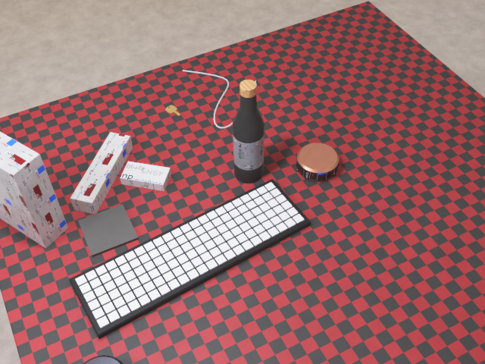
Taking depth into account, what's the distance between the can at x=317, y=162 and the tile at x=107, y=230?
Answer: 43.2 cm
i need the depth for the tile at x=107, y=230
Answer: 112.4 cm
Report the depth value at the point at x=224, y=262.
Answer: 106.3 cm
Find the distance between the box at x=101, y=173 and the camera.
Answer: 117.8 cm
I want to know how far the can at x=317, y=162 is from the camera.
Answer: 119.2 cm
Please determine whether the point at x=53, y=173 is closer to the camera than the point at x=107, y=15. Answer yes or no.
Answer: yes
